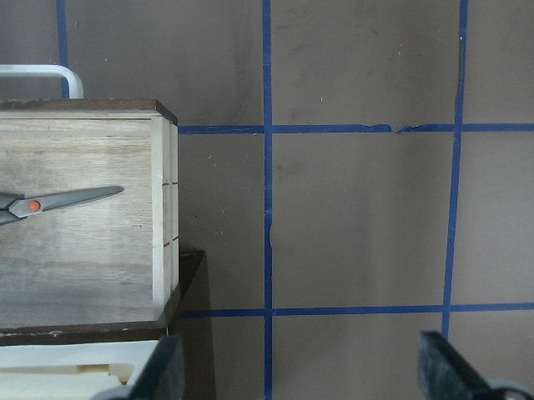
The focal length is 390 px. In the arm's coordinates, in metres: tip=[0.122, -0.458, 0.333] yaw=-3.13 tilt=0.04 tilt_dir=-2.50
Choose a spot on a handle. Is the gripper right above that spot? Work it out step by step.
Handle: pixel (8, 70)
Spot straight below the gripper: (272, 225)
Offset right in the image ≈ -0.223 m
Offset up in the image ≈ 0.161 m
Image right, in the arm's axes = (cos(yaw), sin(yaw)) = (cos(-3.13), sin(-3.13)) = (-1.000, -0.012)
Image up, in the arm's axes = (-sin(yaw), cos(yaw)) = (0.012, -1.000)
Move = offset right × image right + offset up × image up = -0.223 × (-1.000, -0.012) + 0.161 × (0.012, -1.000) = (0.225, -0.158) m
Target = tip + move = (0.122, -0.458) + (0.225, -0.158) = (0.347, -0.616) m
Length of the move = √(0.225² + (-0.158)²) = 0.275 m
Lined up (within 0.02 m)? 0.275 ≥ 0.02, so no
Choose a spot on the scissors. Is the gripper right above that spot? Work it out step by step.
Scissors: pixel (17, 207)
Spot straight below the gripper: (272, 225)
Offset right in the image ≈ -0.241 m
Offset up in the image ≈ 0.042 m
Image right, in the arm's axes = (cos(yaw), sin(yaw)) = (cos(-3.13), sin(-3.13)) = (-1.000, -0.012)
Image up, in the arm's axes = (-sin(yaw), cos(yaw)) = (0.012, -1.000)
Move = offset right × image right + offset up × image up = -0.241 × (-1.000, -0.012) + 0.042 × (0.012, -1.000) = (0.242, -0.039) m
Target = tip + move = (0.122, -0.458) + (0.242, -0.039) = (0.364, -0.497) m
Length of the move = √(0.242² + (-0.039)²) = 0.245 m
Lined up (within 0.02 m)? 0.245 ≥ 0.02, so no
